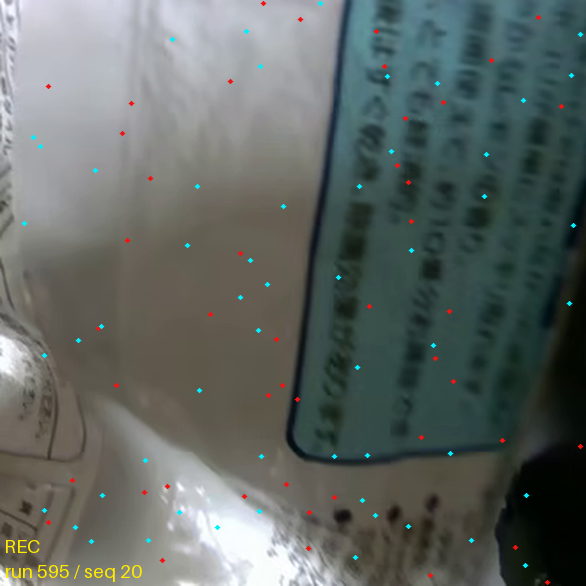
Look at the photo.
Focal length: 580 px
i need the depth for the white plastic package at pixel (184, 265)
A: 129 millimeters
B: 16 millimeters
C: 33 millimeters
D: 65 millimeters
D
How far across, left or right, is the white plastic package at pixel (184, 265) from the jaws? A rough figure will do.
4 millimeters left
